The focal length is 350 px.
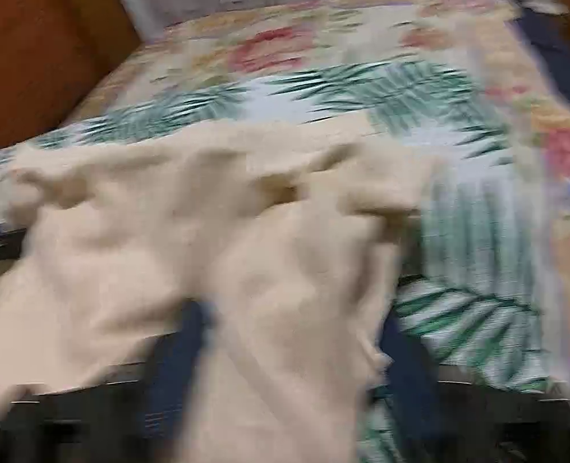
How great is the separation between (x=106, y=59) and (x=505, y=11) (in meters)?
1.462

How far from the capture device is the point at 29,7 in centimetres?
77.2

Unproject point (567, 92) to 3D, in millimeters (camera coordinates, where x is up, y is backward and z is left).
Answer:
(299, -557, -620)

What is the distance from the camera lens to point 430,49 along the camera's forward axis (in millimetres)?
745

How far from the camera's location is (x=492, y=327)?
13.3 centimetres

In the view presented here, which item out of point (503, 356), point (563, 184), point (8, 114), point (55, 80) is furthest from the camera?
point (55, 80)

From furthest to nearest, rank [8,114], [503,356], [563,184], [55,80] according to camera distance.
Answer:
[55,80] → [8,114] → [563,184] → [503,356]

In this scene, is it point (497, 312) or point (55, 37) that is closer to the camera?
point (497, 312)

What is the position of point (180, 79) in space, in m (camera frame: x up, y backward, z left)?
(0.440, -0.949, 0.309)

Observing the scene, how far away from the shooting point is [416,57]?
2.405 feet

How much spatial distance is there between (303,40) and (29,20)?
92.0 cm

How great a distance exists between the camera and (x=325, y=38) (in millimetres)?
890

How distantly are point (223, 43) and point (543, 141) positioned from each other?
3.201ft

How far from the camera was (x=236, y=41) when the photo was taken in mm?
1035

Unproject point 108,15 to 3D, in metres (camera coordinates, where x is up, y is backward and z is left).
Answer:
(1.016, -1.327, 0.858)

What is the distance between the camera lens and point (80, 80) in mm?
1064

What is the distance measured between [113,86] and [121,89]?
0.061 m

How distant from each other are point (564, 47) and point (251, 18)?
41.30 inches

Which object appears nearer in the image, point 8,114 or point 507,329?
point 507,329

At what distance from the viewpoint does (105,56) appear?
3.831ft

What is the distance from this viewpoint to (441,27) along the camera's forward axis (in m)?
0.803

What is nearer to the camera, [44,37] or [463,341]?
[463,341]

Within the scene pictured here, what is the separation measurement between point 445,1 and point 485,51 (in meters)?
0.387
